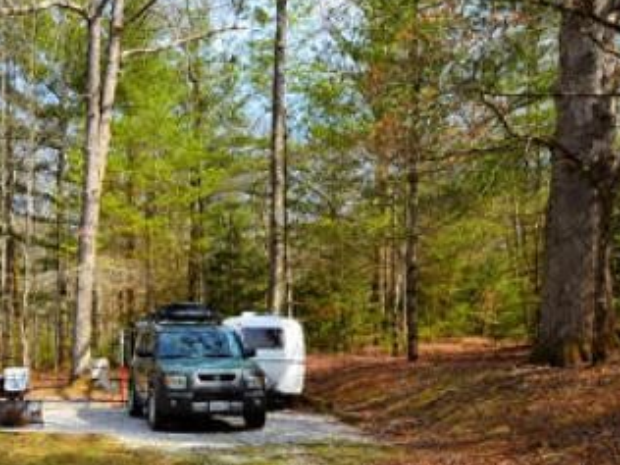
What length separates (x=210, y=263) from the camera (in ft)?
94.7

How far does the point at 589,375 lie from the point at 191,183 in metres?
18.3

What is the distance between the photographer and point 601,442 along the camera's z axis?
29.0 feet

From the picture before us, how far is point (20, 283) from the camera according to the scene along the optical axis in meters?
27.7

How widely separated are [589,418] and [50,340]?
127 feet

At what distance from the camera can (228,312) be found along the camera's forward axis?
28.6 m

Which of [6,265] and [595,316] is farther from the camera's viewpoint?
[6,265]

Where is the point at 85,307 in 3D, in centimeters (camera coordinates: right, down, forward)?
(-520, 168, 1622)

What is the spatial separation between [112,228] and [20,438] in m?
16.5

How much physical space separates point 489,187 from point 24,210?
57.6 ft

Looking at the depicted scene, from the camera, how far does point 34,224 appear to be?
28335mm

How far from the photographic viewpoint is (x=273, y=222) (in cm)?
1965

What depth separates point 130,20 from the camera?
20182mm

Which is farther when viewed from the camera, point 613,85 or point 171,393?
point 613,85

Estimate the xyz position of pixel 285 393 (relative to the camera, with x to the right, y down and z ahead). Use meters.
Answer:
(-0.51, 3.28, 14.75)

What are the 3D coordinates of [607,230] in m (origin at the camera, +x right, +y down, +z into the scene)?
(4.41, 0.10, 12.64)

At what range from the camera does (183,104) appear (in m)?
28.5

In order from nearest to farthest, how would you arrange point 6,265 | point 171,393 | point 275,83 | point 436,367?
point 171,393 < point 436,367 < point 275,83 < point 6,265

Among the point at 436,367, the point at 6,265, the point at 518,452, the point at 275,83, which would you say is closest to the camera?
the point at 518,452

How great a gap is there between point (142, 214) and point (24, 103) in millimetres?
5829

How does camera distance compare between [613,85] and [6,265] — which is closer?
[613,85]

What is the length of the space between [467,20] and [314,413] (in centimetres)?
750

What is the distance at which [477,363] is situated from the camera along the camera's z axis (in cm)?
1612
